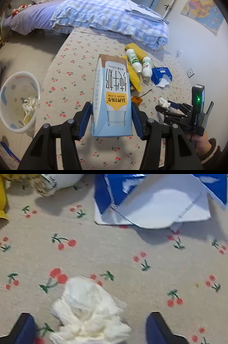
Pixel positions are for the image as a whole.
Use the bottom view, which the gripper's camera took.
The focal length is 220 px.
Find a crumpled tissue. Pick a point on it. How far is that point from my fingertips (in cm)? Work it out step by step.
Where the fingertips would meet: pixel (93, 321), depth ≈ 12.9 cm
Crumpled tissue: pixel (89, 327), depth ≈ 10.7 cm
Forward = object depth - fingertip depth = 10.7 - 12.9 = -2.2 cm
Right of the fingertips ≈ -0.2 cm
Down from the fingertips ≈ -0.3 cm
Straight-line distance = sqrt(forward^2 + right^2 + down^2) = sqrt((-2.2)^2 + (-0.2)^2 + (-0.3)^2) = 2.2 cm
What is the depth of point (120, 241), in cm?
15.1
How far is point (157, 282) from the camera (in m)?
0.136
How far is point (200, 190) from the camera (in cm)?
13.9
